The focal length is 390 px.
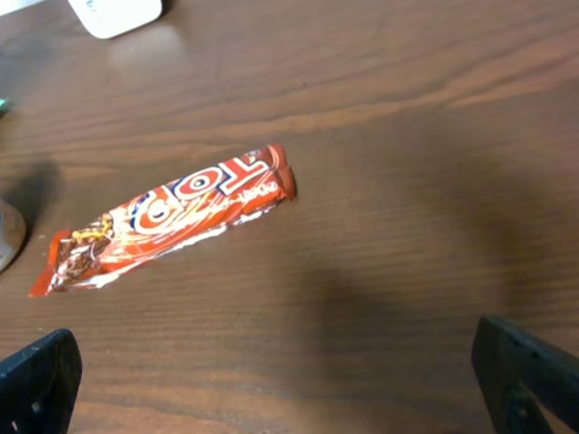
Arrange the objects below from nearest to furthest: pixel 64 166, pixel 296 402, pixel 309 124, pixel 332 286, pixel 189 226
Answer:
pixel 296 402, pixel 332 286, pixel 189 226, pixel 309 124, pixel 64 166

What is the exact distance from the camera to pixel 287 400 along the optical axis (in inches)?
7.25

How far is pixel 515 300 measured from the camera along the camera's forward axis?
184 mm

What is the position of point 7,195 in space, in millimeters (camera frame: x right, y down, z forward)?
(-237, -18, 314)

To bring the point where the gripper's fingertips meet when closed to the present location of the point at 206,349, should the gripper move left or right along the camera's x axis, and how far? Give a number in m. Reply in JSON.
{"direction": "left", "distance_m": 0.039}

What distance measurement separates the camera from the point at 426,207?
218mm

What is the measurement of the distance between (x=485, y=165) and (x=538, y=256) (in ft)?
0.188

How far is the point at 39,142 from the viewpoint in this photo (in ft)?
1.119

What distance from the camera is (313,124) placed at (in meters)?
0.269

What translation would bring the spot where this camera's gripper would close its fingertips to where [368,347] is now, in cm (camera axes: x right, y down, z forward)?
(4.3, 2.8, 9.4)

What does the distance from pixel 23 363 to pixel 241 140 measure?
22.4 cm

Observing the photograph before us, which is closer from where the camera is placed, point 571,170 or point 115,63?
point 571,170

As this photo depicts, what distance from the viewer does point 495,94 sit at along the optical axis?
0.247 metres

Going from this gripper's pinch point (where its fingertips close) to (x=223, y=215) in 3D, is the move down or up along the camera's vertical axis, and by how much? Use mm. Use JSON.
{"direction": "up", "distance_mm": 36}

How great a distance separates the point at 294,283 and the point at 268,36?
0.226m

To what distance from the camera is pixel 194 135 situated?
0.962ft

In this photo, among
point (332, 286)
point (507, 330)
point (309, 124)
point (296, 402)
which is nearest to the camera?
point (507, 330)

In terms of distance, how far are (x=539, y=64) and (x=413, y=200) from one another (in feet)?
0.412

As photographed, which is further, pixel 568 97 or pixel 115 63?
pixel 115 63

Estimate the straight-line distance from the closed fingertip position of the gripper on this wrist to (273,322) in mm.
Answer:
113

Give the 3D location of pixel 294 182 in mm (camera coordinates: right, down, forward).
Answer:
(3, -22, 247)

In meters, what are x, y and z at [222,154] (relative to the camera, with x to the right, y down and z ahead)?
(-0.048, -0.044, 0.276)

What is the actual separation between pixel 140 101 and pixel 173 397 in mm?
246

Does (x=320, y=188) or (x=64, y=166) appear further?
(x=64, y=166)

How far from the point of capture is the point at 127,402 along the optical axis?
0.201 meters

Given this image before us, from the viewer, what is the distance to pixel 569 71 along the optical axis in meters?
0.241

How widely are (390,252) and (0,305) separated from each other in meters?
0.258
